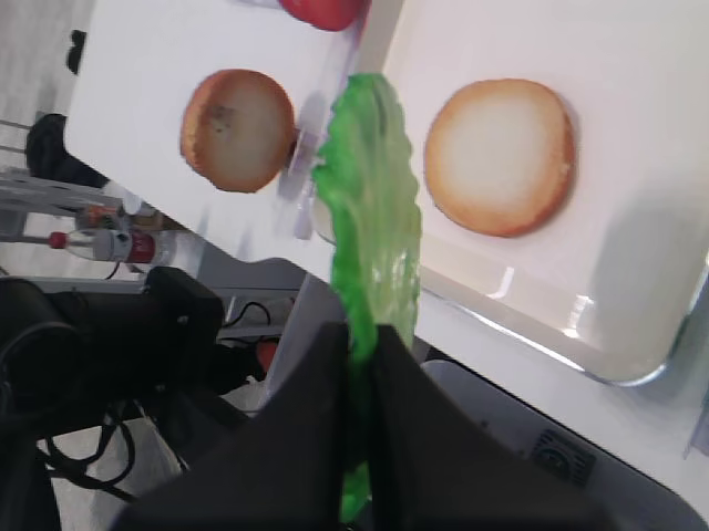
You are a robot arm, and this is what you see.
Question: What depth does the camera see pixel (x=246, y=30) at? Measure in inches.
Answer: approx. 19.7 inches

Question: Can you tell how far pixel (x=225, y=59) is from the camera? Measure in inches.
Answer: approx. 20.4 inches

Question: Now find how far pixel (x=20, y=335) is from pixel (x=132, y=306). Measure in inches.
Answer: approx. 4.3 inches

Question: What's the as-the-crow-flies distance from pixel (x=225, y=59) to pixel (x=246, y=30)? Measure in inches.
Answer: approx. 1.4 inches

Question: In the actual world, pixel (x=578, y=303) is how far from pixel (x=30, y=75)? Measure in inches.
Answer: approx. 130.1 inches

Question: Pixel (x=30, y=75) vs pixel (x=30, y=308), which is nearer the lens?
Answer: pixel (x=30, y=308)

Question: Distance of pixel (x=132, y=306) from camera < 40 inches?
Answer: yes

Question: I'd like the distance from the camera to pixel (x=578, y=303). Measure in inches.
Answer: approx. 12.2 inches

